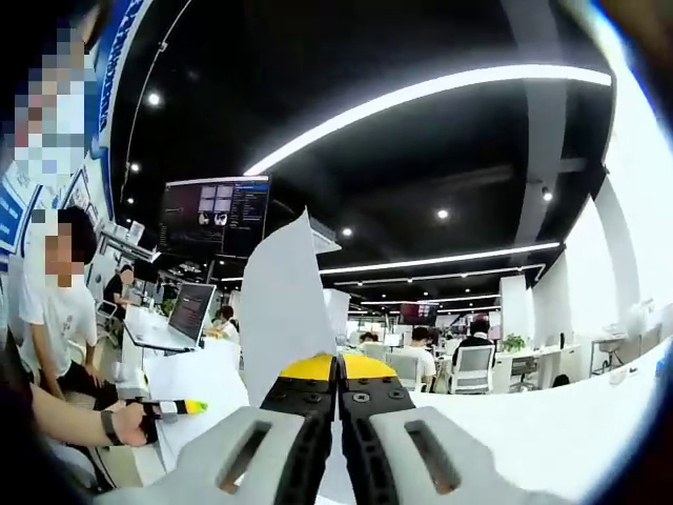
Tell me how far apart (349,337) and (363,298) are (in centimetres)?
108.6

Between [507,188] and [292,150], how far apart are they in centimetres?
269.9

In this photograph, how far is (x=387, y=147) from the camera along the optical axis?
7.220 feet

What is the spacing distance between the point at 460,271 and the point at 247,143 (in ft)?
16.79

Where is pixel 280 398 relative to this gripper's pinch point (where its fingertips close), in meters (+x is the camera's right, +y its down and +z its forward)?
(-0.032, -0.003, -0.060)

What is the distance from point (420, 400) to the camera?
789 millimetres

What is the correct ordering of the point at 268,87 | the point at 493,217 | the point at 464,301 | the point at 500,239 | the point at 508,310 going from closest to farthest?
1. the point at 268,87
2. the point at 493,217
3. the point at 500,239
4. the point at 508,310
5. the point at 464,301

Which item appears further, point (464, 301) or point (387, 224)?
point (464, 301)

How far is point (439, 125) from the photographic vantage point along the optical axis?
1.78m

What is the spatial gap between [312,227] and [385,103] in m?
2.26

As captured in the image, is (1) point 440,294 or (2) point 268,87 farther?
(1) point 440,294

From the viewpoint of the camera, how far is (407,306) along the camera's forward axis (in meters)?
3.00

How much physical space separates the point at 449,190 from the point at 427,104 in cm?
130.7

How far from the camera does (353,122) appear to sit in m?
1.57

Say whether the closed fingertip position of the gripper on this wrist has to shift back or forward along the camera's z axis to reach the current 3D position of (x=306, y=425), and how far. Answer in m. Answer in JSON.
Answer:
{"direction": "back", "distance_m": 0.074}

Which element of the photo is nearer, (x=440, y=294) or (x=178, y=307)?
(x=178, y=307)

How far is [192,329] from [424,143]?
249.2 cm

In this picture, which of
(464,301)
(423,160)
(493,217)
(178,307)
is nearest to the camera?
(178,307)

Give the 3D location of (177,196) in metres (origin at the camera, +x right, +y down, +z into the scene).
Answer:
(-0.754, -0.279, 0.823)

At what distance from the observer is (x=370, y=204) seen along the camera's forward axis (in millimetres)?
3175

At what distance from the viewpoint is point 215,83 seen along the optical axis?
4.914ft

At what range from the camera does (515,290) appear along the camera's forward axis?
4187 mm

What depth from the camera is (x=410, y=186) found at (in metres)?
2.68

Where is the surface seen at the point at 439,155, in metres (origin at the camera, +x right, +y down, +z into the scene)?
(1.145, -1.124, 2.119)

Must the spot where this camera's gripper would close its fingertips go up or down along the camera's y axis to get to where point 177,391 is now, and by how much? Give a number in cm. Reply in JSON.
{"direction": "down", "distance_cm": 20.4}

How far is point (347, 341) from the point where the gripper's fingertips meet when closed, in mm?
5159

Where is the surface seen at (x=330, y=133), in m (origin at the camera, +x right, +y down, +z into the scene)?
(-0.053, -1.045, 1.693)
